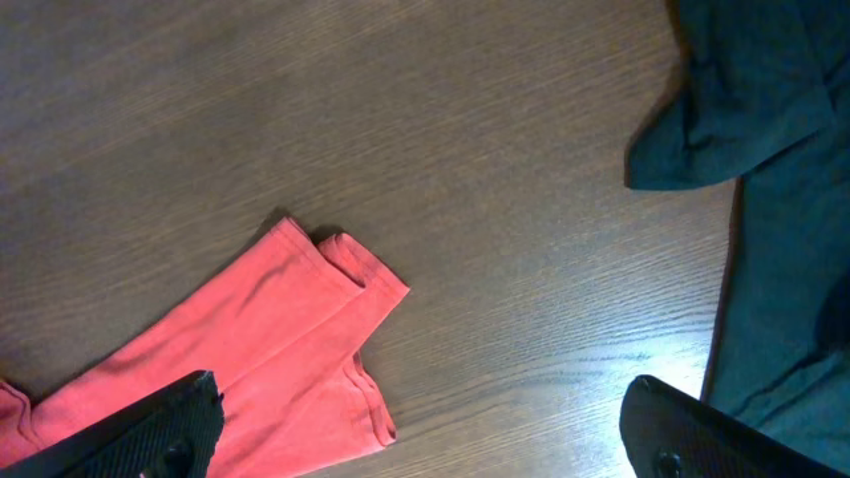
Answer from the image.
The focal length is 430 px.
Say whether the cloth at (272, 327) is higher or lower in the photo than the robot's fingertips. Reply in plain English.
The cloth at (272, 327) is higher in the photo.
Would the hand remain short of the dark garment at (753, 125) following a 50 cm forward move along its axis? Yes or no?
No
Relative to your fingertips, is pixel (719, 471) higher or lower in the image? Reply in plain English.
Pixel (719, 471) is lower in the image.
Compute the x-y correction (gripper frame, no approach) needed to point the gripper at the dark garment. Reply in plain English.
To center the dark garment on the tool axis, the gripper moves 20.6 cm right and 2.4 cm up.
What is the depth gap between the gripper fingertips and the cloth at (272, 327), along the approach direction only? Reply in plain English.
The along-axis distance from the fingertips to the cloth at (272, 327) works out to 18.3 cm.
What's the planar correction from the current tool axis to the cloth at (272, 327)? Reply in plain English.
Aligning the claw with the cloth at (272, 327) in the tool frame takes 10.8 cm left and 11.7 cm down.
